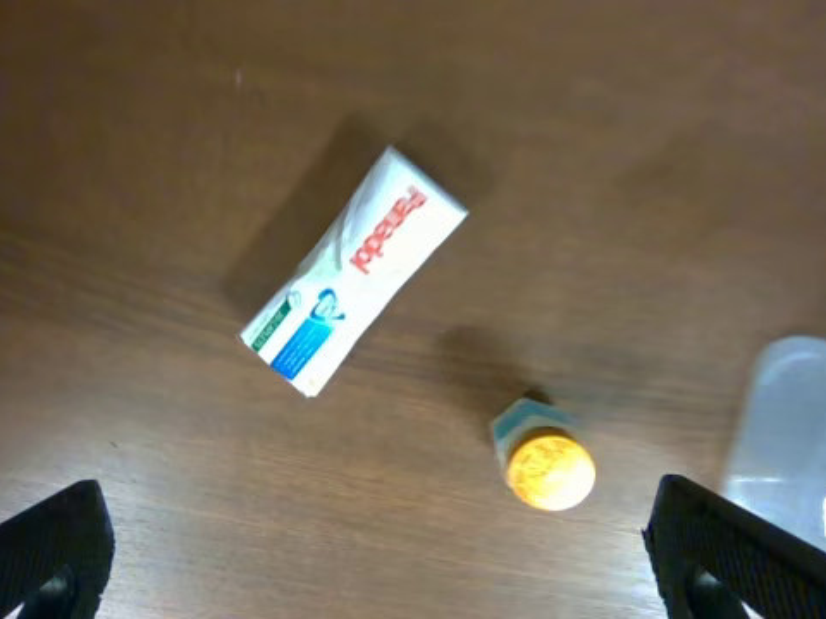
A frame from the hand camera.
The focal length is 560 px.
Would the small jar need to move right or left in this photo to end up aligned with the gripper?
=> left
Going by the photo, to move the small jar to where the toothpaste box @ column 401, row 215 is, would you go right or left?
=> left
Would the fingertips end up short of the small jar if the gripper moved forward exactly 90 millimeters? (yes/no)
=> yes
